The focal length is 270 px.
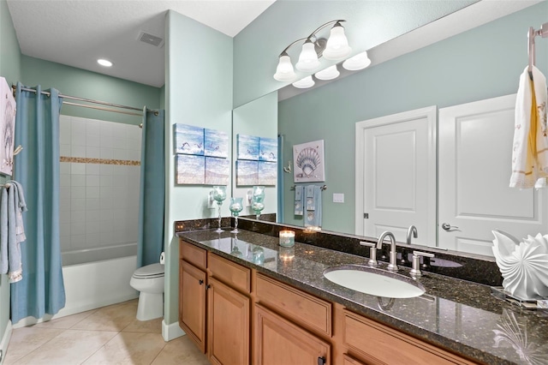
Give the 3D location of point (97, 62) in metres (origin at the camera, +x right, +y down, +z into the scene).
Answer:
(-2.04, -1.39, 3.10)

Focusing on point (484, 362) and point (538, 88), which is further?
point (538, 88)

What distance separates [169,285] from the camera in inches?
88.5

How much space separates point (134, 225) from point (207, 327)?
2.48 metres

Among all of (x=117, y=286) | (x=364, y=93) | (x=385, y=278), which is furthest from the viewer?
(x=117, y=286)

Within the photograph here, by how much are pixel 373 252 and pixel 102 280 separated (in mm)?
2784

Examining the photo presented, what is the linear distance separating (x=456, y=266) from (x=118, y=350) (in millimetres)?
2330

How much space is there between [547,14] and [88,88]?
4097 mm

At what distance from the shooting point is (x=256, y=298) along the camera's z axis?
52.9 inches

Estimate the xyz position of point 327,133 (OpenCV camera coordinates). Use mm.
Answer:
(347, -319, 1738)

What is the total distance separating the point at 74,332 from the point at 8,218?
1.12m

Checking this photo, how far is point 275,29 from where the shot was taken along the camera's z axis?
214 cm

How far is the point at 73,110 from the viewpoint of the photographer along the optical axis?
3283 mm

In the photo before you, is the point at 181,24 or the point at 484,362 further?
the point at 181,24

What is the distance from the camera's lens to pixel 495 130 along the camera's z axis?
3.41ft

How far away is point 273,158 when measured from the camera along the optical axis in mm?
2182

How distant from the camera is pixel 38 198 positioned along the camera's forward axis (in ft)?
7.72

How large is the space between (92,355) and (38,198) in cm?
140

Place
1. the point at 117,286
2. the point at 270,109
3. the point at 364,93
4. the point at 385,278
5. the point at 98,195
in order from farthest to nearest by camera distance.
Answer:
the point at 98,195 → the point at 117,286 → the point at 270,109 → the point at 364,93 → the point at 385,278

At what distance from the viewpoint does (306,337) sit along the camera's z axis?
106cm

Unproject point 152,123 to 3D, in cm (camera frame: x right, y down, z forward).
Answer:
(-133, -64, 293)

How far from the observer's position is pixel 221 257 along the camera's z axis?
1.62 meters

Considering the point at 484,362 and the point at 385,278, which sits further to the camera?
the point at 385,278
